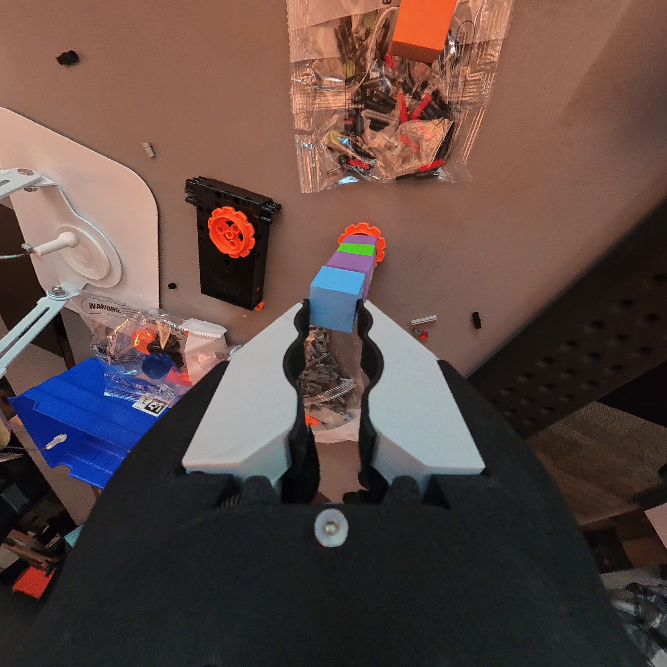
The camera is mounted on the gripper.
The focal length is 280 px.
Tell me how far into the scene the light-blue cube @ 336,302 sits, measured from the camera.
The depth is 142 mm.
how far away is pixel 410,371 from the camera in this shot
It's 89 mm away.
For the log: distance between the light-blue cube @ 336,302 and pixel 253,180?
Best guess: 161 mm.
